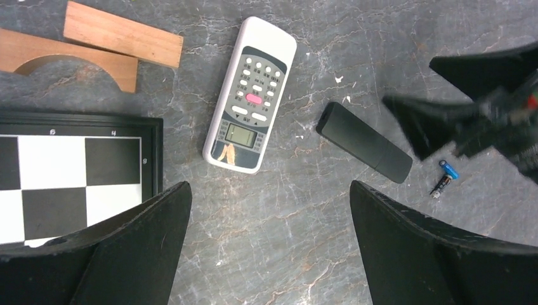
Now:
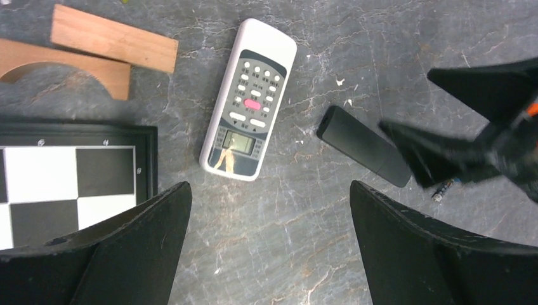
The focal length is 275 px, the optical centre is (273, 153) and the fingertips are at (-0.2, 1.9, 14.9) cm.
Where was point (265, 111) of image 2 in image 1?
[266, 105]
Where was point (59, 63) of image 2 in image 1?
[71, 56]
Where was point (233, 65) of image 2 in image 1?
[236, 61]
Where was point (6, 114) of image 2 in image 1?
[18, 105]
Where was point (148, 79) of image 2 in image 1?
[154, 74]
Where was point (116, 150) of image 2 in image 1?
[123, 141]
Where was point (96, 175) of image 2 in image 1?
[103, 164]
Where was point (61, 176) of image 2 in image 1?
[71, 164]
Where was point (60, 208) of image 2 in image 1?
[69, 195]
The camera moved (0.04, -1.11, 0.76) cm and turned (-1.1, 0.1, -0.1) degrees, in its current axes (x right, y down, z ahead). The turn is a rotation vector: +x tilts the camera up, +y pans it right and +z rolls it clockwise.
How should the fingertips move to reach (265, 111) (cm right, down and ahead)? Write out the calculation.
In image 1: (266, 105)
Lens distortion: small, but there's too little parallax to triangulate reliably
Estimated depth ≈ 23.9 cm
Right of the camera = (x − centre x) × depth ÷ focal length = (265 − 273) × 23.9 ÷ 275 = -0.7 cm
Down from the camera = (y − centre y) × depth ÷ focal length = (111 − 153) × 23.9 ÷ 275 = -3.7 cm
Offset = (right, down, depth) − fingertips = (-0.7, -3.7, 23.9) − (-0.2, 1.9, 14.9) = (-0.5, -5.6, 9.0) cm
Between the fingers? no
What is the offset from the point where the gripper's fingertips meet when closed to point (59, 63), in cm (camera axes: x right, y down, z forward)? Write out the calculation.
In image 1: (71, 56)
Lens distortion: small
Without the rotation = (71, 56) rotated by (1.1, -0.1, 0.1) degrees = (69, 50)
Parallax in y = 50 − 63 = -13 px
Pixels from centre = 50 − 153 = -103 px
Depth = (focal length × move down − pixels from centre × move ahead) ÷ parallax = (275 × (-1.11) − (-103) × 0.76) ÷ (-13) = (-305.25 − (-78.28)) ÷ (-13) = -226.97 ÷ (-13) = 17.5 cm
Right of the camera ≈ -13.8 cm
Down from the camera ≈ -5.8 cm
Offset = (right, down, depth) − fingertips = (-13.8, -5.8, 17.5) − (-0.2, 1.9, 14.9) = (-13.6, -7.7, 2.6) cm
Between the fingers? no
